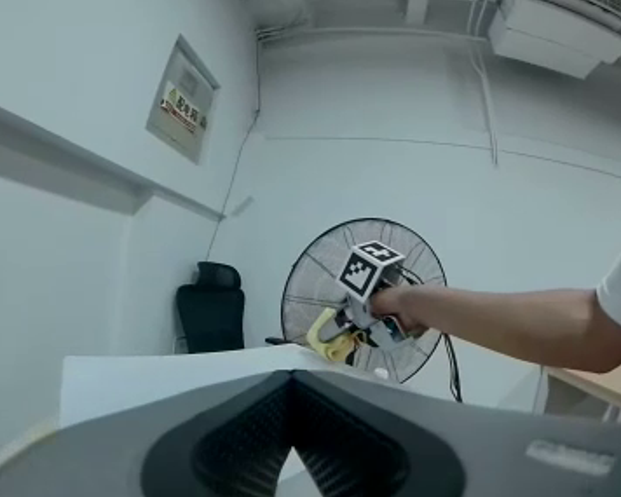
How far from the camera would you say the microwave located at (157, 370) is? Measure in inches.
12.3 inches
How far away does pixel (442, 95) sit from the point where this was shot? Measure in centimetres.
169.1 centimetres
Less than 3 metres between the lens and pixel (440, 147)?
yes
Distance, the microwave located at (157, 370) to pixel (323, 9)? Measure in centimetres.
259.8 centimetres
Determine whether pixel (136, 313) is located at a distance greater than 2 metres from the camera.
no
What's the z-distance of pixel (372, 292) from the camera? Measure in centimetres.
39.3 centimetres
